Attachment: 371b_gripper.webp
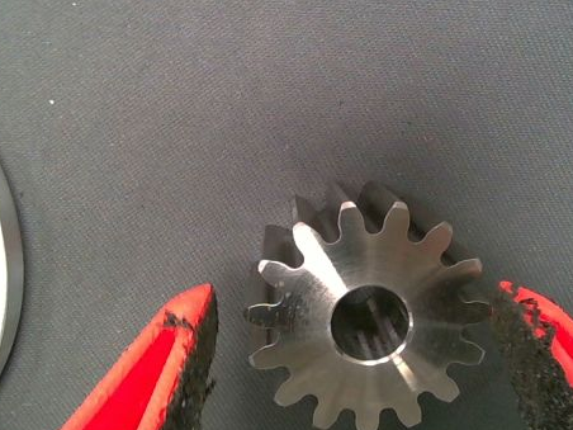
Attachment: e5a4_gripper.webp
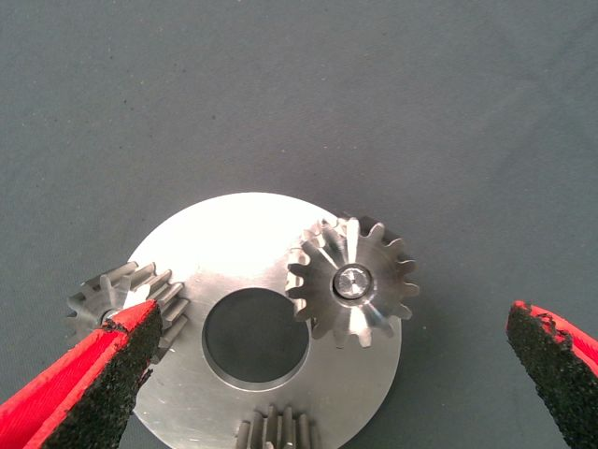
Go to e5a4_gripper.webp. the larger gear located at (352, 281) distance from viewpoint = 0.134 meters
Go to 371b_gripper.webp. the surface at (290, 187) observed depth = 0.119 meters
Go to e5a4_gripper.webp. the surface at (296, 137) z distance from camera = 0.167 meters
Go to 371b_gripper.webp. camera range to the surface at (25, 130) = 0.117 meters
